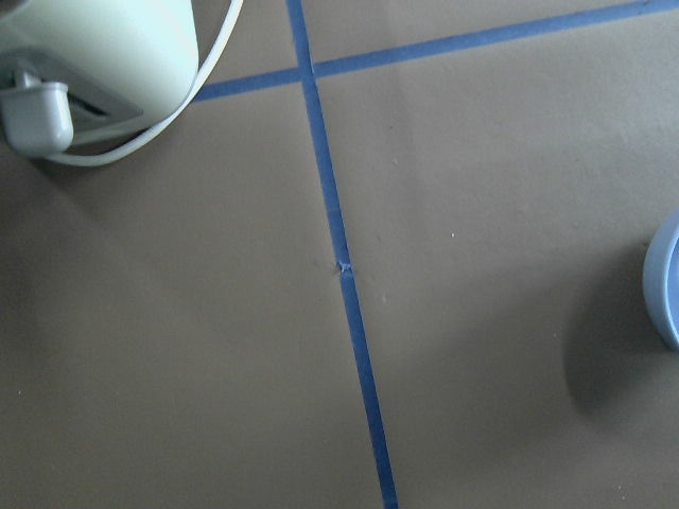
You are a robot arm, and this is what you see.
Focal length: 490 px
(1) What's the z-distance of point [328, 441] from the camera? Reply in plain English.
Solution: 13.4 inches.
(2) I want to know how far point [578, 226] is from the camera. Reply in plain English.
Solution: Roughly 13.3 inches from the viewpoint.
(3) Can you tell how far point [258, 417] is from the camera? Reply in plain English.
Solution: Somewhere near 13.4 inches.
(4) how far away is point [37, 186] from the camera in this shot
Reply in plain English.
Solution: That's 13.1 inches.
